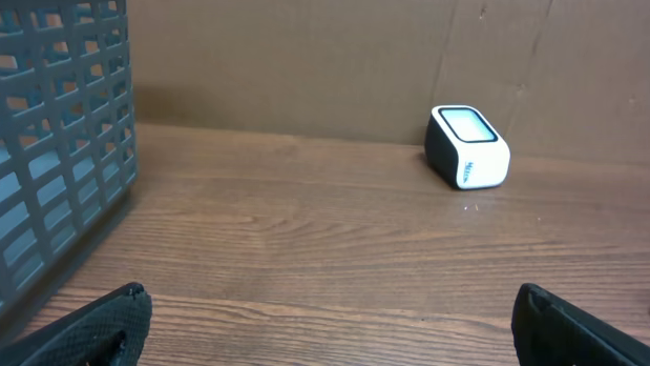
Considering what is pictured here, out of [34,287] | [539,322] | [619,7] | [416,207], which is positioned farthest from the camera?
[619,7]

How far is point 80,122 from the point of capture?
10.71 inches

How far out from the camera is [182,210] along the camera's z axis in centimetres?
39.8

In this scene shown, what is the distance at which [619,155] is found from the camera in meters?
0.621

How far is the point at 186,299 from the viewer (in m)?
0.293

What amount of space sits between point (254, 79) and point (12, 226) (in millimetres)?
431

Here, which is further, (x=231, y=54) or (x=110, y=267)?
(x=231, y=54)

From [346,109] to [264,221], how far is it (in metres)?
0.295

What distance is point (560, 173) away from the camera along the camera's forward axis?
0.567 metres

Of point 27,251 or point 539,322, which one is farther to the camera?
point 27,251

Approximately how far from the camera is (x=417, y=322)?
290 millimetres

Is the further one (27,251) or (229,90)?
(229,90)

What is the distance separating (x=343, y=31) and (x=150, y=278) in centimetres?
44.4

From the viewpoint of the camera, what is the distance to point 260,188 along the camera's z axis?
17.89 inches

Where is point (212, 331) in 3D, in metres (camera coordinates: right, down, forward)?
(-0.088, 0.117, 0.268)

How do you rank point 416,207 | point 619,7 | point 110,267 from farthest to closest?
point 619,7, point 416,207, point 110,267

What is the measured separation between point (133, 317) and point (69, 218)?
9.82 inches

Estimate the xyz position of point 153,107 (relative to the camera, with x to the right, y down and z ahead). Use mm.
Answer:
(-315, -138, 628)

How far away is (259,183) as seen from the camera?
46.5cm

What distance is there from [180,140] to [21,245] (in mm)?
340

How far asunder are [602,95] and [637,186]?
16.1 cm

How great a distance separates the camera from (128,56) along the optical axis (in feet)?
1.062

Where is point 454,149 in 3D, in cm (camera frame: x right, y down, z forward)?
(18.1, -4.6, 47.7)
